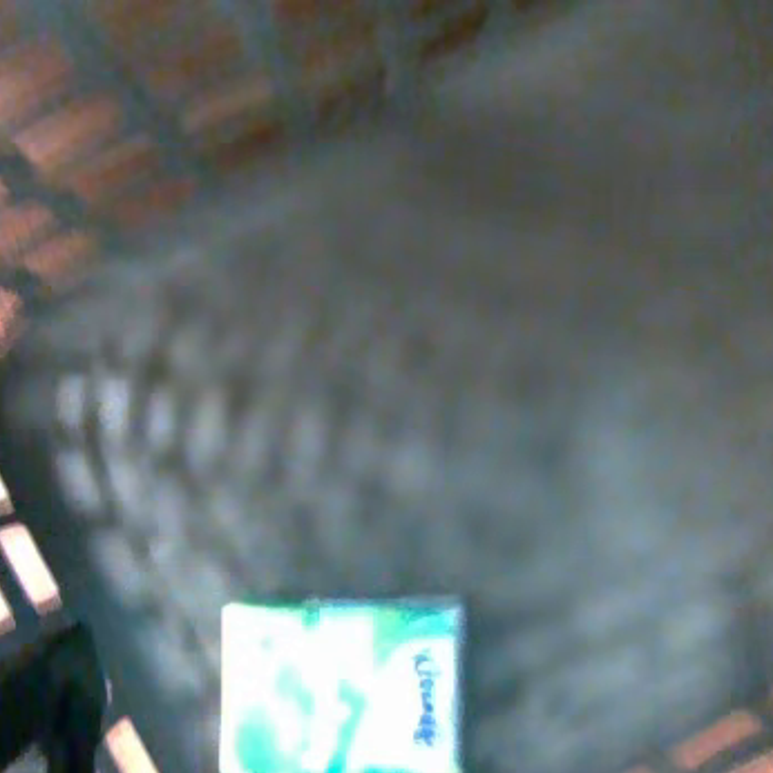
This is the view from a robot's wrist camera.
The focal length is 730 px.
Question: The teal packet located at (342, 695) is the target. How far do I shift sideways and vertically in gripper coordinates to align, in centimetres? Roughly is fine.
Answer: Move the gripper 3 cm to the left and 10 cm down.

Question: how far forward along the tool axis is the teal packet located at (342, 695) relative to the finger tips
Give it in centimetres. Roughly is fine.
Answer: Around 8 cm forward.

